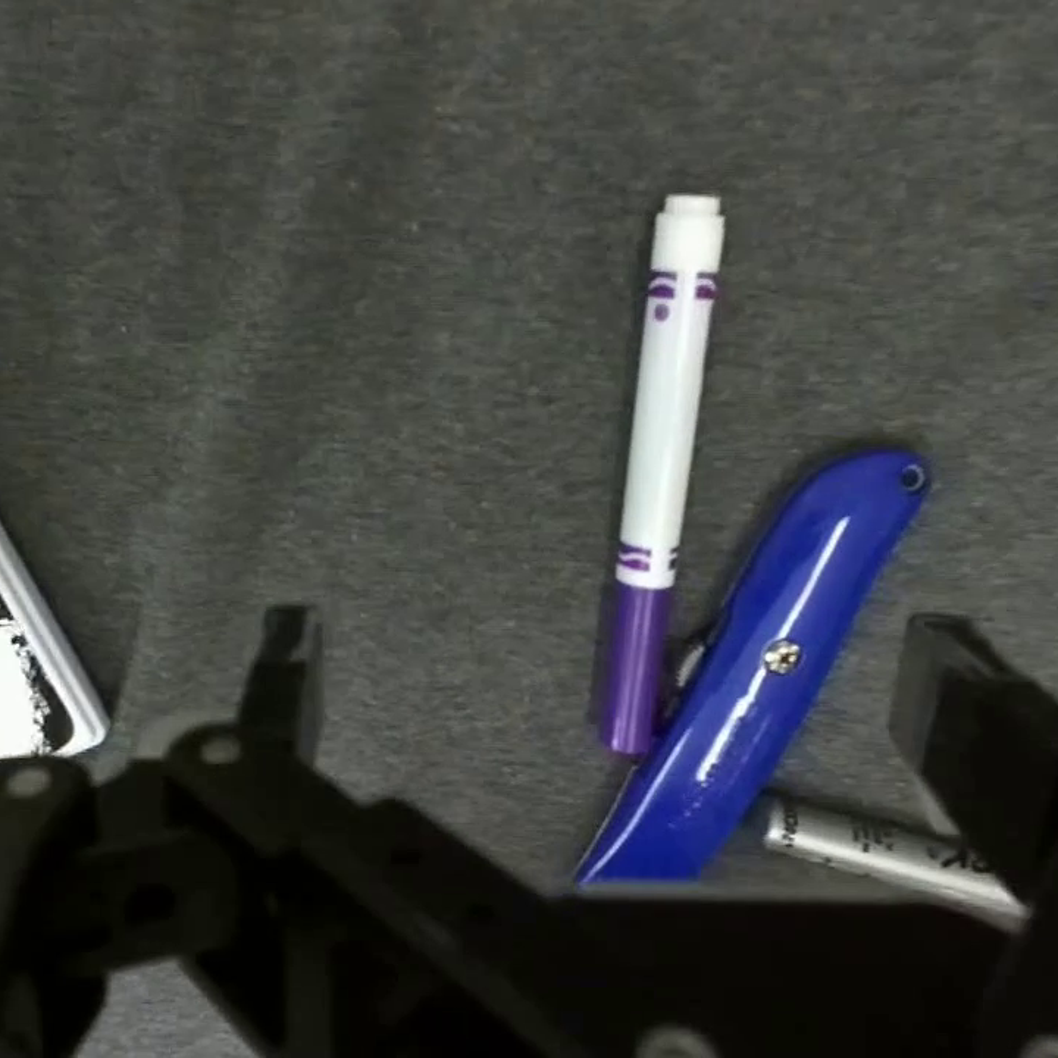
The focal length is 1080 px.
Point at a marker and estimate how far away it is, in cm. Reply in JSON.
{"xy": [689, 225], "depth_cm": 24.9}
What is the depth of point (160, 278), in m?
0.264
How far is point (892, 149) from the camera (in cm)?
25.8
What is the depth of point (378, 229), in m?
0.261
